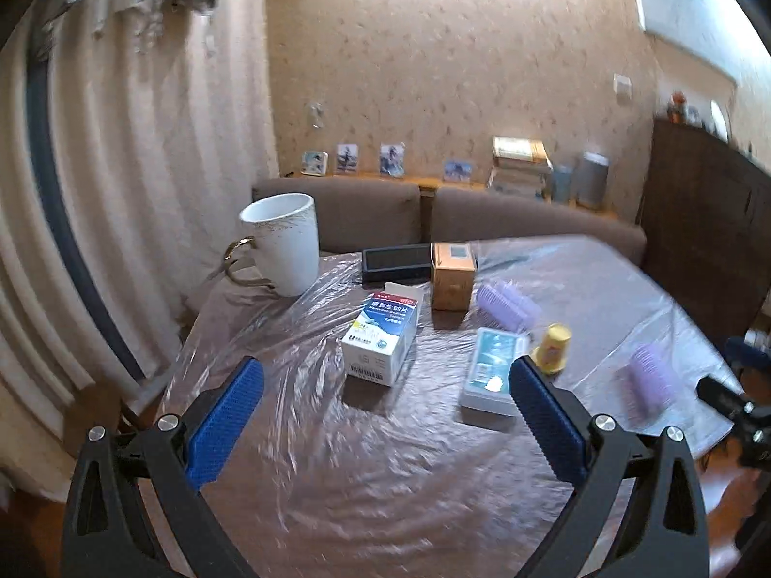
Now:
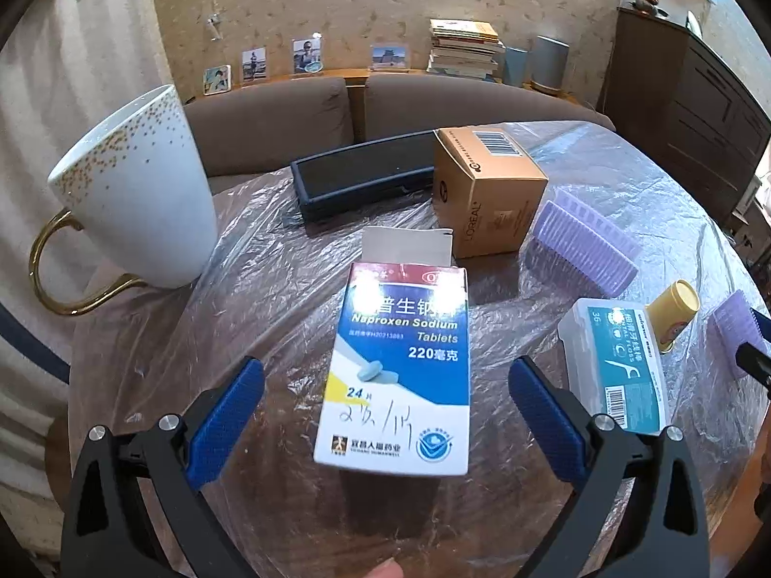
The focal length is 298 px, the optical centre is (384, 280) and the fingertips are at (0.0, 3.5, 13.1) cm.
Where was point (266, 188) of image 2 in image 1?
[346, 261]
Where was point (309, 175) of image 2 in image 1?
[370, 259]
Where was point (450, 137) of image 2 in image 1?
[436, 247]
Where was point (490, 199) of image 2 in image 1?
[445, 279]
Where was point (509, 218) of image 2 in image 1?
[456, 289]
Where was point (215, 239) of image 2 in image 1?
[315, 278]
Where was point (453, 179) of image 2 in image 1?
[432, 269]
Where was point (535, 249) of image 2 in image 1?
[479, 312]
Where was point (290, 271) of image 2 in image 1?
[349, 302]
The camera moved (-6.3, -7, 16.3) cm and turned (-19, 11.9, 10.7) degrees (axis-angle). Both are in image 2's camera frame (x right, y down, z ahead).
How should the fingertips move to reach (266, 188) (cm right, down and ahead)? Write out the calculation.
Match in image 1: (346, 261)
Lens distortion: too large to triangulate
Estimated depth ≈ 21.5 cm
Right of the camera ≈ -9.3 cm
Down from the camera ≈ -7.3 cm
Offset = (right, down, depth) - fingertips = (-9.3, -7.3, 21.5) - (0.0, 3.5, 13.1) = (-9.3, -10.8, 8.4) cm
Is that point where the fingertips would close? no
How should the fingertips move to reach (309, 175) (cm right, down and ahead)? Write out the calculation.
Match in image 1: (370, 259)
Lens distortion: too large to triangulate
Estimated depth ≈ 19.8 cm
Right of the camera ≈ -5.3 cm
Down from the camera ≈ -7.5 cm
Offset = (right, down, depth) - fingertips = (-5.3, -7.5, 19.8) - (0.0, 3.5, 13.1) = (-5.3, -11.0, 6.7) cm
Is that point where the fingertips would close? no
